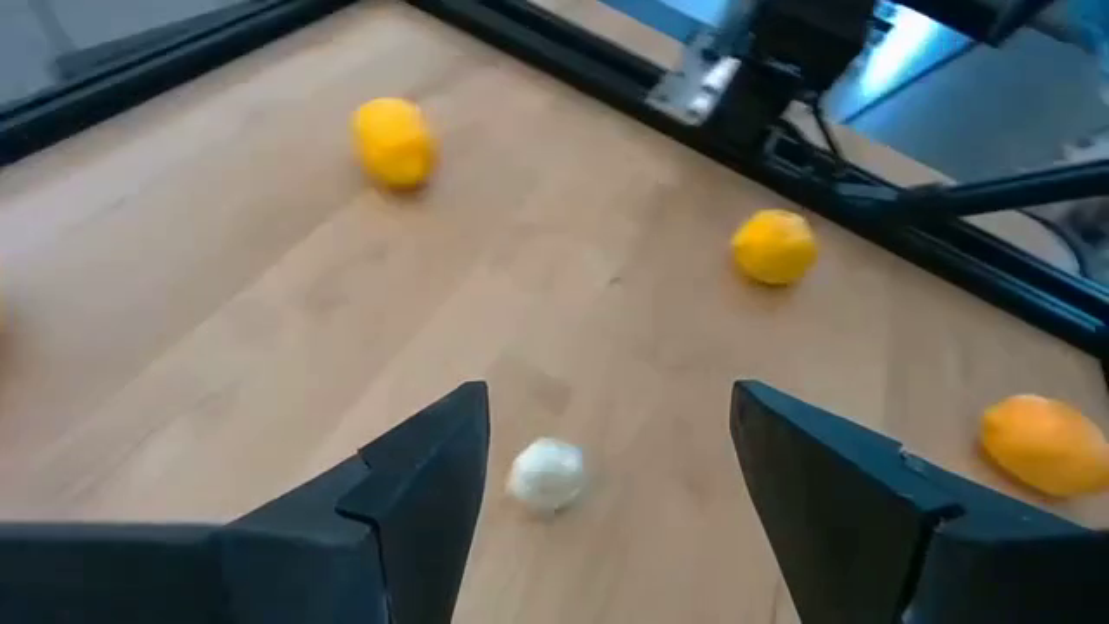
depth from camera for the yellow lemon at [771, 240]
Answer: 38.9 cm
width of the yellow lemon at [771, 240]?
Answer: 5.9 cm
